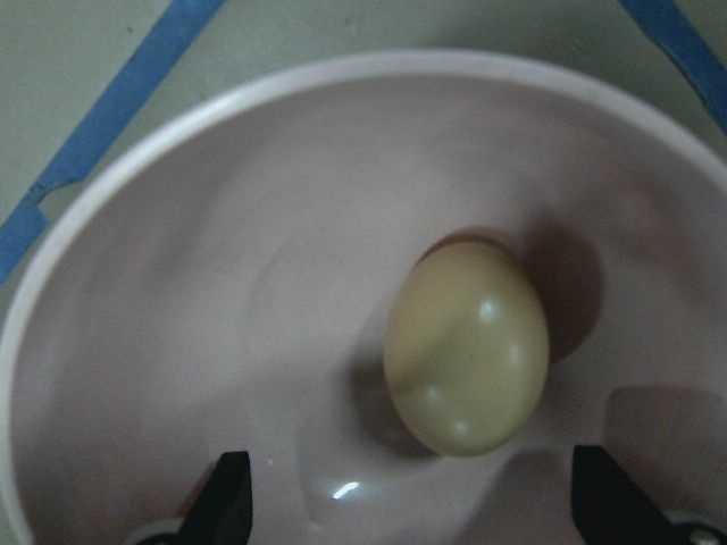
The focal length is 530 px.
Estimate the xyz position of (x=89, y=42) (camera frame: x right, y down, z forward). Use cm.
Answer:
(-7.4, -6.2, 14.0)

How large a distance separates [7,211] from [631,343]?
6.88 inches

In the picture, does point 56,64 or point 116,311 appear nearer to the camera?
point 116,311

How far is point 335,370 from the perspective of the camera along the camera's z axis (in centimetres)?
16.3

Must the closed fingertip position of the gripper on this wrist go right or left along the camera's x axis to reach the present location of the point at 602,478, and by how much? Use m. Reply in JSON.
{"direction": "right", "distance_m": 0.045}

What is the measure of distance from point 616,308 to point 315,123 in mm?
84

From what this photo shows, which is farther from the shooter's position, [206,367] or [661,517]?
[206,367]

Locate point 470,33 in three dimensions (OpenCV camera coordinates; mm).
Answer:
(28, -64, 139)

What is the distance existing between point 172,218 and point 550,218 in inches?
3.40

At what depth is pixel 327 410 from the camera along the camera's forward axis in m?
0.166

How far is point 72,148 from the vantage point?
14.8 centimetres

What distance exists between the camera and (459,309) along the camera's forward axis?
0.128 m

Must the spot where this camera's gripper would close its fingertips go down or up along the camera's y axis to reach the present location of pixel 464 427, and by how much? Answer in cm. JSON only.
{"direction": "up", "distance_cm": 2.0}

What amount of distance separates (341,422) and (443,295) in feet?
0.202

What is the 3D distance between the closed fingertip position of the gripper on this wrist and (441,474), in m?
0.012

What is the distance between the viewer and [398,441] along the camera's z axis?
0.550 ft

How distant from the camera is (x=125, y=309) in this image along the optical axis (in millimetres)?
121

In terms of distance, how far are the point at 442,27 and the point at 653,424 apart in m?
0.112

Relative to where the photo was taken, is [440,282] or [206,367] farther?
[206,367]

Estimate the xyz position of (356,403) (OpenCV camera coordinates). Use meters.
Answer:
(-0.003, 0.041, 0.166)

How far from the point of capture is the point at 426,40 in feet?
0.459

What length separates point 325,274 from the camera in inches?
6.01

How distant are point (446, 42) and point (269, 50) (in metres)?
0.047

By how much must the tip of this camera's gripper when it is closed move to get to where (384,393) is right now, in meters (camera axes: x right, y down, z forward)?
(-0.007, -0.020, 0.005)

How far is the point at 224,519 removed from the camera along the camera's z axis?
12.0cm
